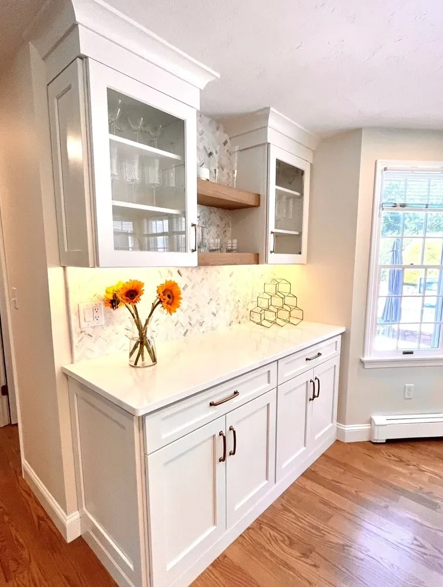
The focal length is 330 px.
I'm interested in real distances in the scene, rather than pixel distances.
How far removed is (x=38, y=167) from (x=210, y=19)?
35.5 inches

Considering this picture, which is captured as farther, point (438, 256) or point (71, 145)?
point (438, 256)

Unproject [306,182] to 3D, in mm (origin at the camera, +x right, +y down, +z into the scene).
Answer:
(654, -836, 2512)

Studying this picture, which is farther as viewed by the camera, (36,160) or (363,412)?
(363,412)

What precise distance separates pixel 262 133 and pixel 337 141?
657 mm

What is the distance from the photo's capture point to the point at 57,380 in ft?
4.90

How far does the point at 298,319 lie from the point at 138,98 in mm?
1868

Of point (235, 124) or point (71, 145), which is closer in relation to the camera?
point (71, 145)

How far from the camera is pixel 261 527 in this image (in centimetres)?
162

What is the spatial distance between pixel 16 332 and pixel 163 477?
48.8 inches

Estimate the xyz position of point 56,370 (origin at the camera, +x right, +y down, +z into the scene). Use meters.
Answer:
(-0.75, 0.35, 1.49)

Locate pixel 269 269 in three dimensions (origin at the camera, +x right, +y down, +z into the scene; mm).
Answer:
(401, -190, 2674)

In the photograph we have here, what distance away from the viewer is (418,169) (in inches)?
91.7

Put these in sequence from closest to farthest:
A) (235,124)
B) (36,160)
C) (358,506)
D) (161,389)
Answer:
(161,389)
(36,160)
(358,506)
(235,124)

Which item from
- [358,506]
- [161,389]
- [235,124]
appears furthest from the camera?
[235,124]

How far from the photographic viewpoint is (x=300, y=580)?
132 centimetres

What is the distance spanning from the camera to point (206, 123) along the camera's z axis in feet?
7.21

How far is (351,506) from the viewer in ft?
5.78

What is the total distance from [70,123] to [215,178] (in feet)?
3.40

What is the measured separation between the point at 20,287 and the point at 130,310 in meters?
0.67

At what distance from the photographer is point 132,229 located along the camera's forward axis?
148 cm

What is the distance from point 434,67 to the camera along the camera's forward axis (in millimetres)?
1582

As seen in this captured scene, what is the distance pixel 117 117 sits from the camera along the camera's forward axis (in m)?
1.42
